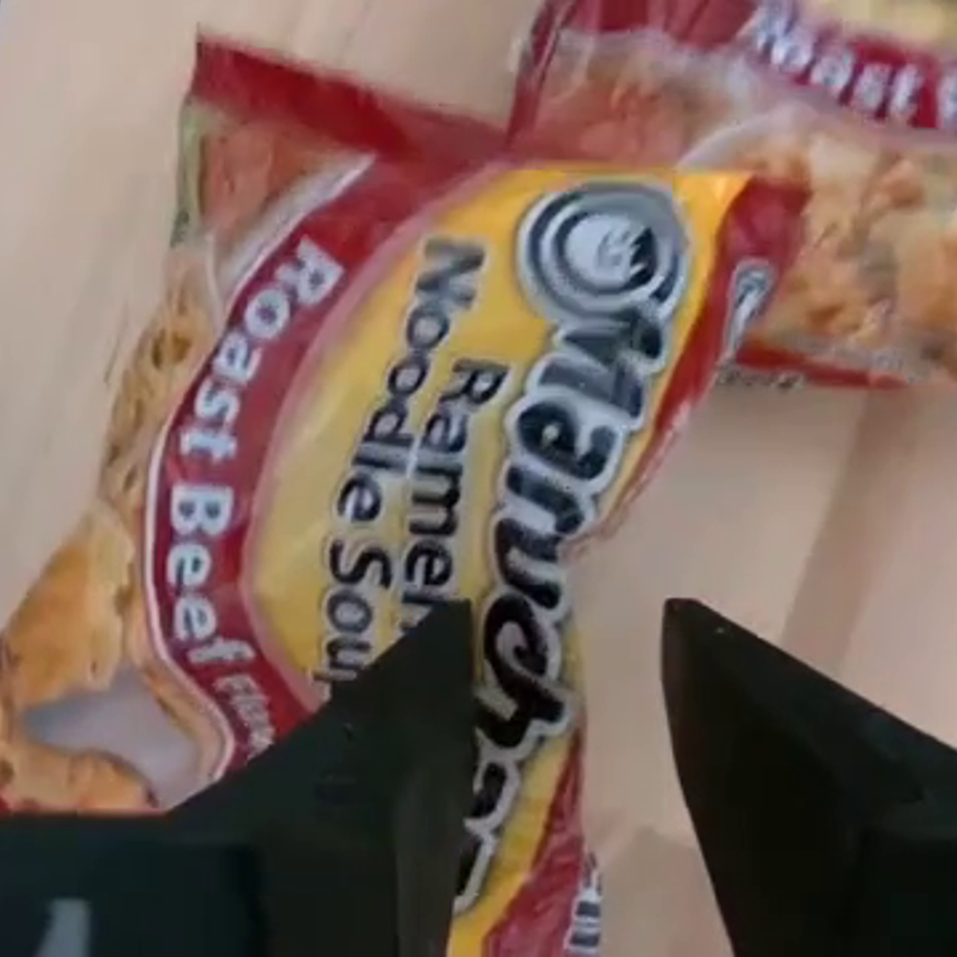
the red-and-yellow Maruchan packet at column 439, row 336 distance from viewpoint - 4 in
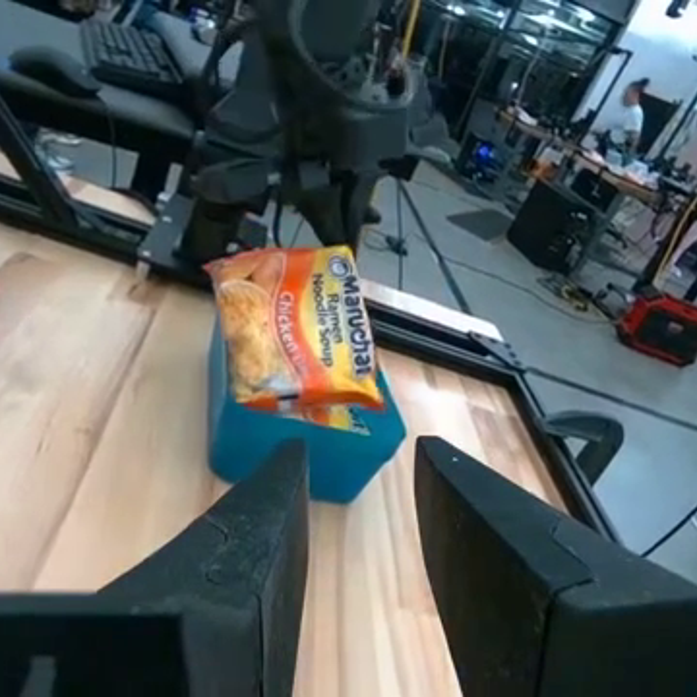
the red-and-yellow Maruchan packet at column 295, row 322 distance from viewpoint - 17 in
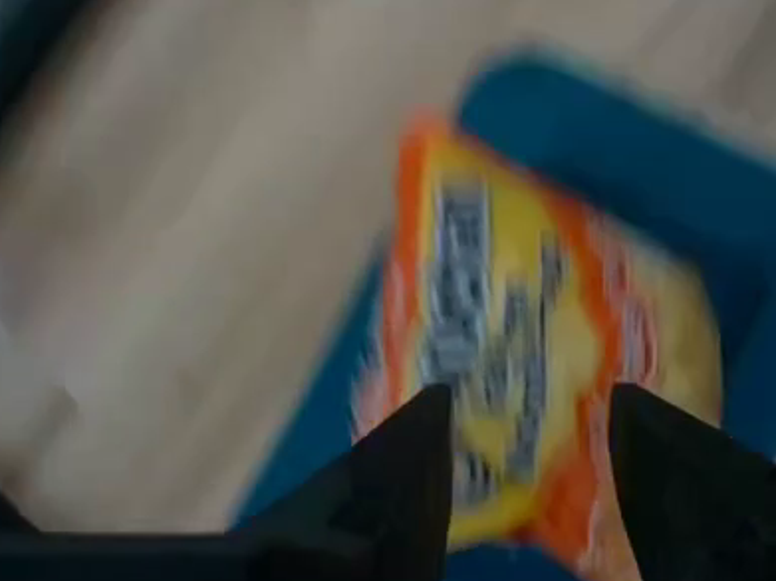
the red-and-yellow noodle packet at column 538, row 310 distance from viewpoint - 6 in
